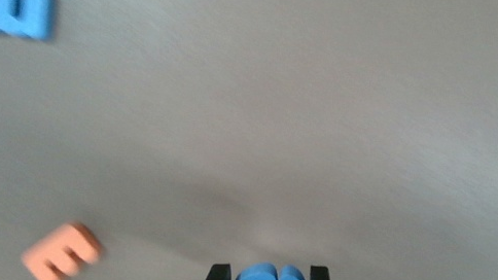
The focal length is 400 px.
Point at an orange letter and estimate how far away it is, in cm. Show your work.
Location: (60, 254)
Edges: (32, 274), (92, 234)
Size in pixels = sqrt((92 - 32)^2 + (274 - 234)^2) = 72 px
Real size: about 3.4 cm
Distance = focal length * real size / size in pixels = 400 * 3.4 / 72 = 18.9 cm
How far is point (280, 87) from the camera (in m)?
0.206
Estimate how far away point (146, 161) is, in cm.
20.4
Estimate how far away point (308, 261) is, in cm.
21.8
